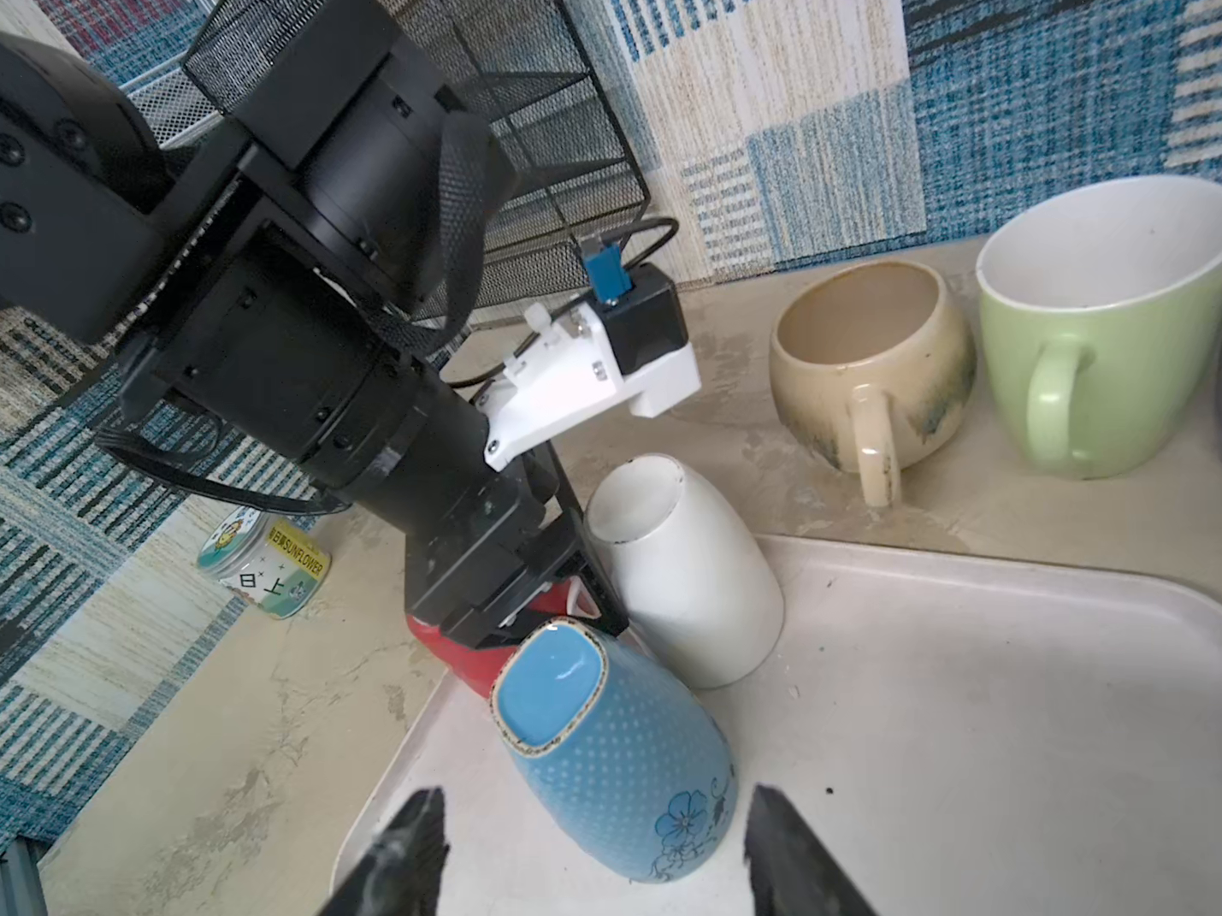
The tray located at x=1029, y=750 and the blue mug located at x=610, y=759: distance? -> Somewhere around 6.5 inches.
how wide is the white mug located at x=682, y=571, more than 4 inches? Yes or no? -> no
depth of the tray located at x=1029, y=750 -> The camera is 8.9 inches from the tray located at x=1029, y=750.
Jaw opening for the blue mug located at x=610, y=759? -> It measures about 2.9 inches.
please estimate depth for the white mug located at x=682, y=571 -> 10.5 inches.
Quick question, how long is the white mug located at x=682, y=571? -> Estimated 4.7 inches.
